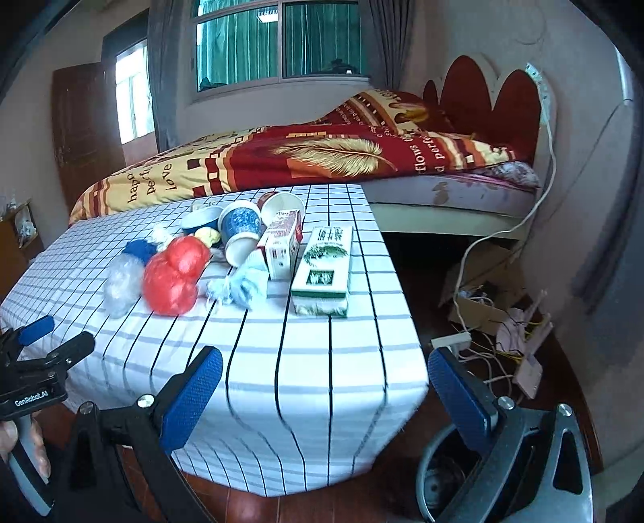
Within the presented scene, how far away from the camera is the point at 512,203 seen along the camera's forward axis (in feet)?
2.14

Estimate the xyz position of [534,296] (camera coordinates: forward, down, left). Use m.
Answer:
(0.713, 0.075, -0.831)

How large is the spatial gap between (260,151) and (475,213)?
27.69 inches

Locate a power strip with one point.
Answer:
(451,342)

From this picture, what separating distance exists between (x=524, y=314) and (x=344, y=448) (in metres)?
0.88

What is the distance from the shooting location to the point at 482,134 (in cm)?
79.1

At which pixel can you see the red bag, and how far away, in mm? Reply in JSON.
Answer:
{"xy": [175, 274], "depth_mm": 247}

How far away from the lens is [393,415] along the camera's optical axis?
0.21 m

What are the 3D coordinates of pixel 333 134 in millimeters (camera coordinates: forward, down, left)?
(812, -533, -33)

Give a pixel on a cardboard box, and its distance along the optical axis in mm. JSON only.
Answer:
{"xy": [483, 290], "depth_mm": 835}

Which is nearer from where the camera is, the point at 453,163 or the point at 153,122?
the point at 453,163

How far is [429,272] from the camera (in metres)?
1.01

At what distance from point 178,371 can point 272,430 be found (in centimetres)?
11.9

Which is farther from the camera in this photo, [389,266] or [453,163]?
[453,163]

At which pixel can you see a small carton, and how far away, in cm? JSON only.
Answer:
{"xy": [284, 243], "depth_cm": 27.1}

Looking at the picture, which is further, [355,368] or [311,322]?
[311,322]

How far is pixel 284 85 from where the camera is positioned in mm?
1547

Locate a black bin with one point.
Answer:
(439, 479)

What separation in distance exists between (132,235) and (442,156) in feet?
2.80

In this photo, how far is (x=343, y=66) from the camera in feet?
5.10

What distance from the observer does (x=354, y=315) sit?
0.812 feet

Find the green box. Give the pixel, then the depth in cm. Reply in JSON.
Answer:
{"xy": [324, 268], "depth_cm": 25.2}

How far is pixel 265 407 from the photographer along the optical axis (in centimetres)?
19.0
